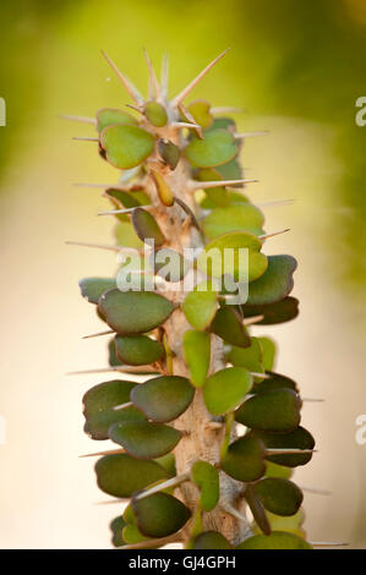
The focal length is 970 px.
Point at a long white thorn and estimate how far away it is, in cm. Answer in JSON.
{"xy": [196, 81], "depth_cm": 22.9}
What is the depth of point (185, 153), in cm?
23.7
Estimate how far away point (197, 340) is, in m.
0.209
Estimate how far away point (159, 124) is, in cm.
22.6
